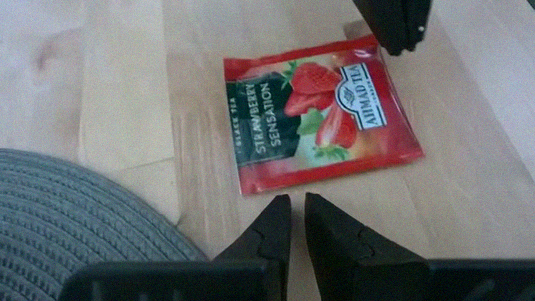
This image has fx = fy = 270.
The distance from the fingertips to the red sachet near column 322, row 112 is 4 cm.
